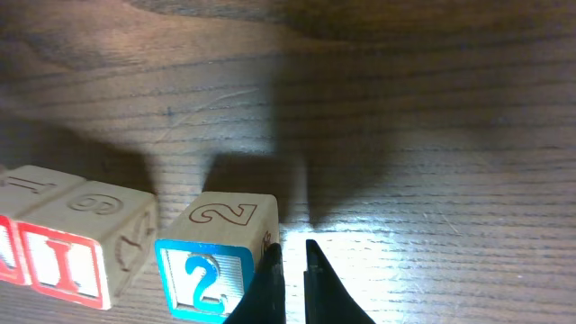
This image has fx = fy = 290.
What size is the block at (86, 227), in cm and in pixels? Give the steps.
True size: about 4.2 cm
Endpoints: (69, 300), (98, 182)
Apparent size = sqrt((98 - 69)^2 + (300 - 182)^2) = 122 px
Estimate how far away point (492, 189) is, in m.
0.089
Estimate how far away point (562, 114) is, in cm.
7.9
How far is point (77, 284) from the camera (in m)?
0.094
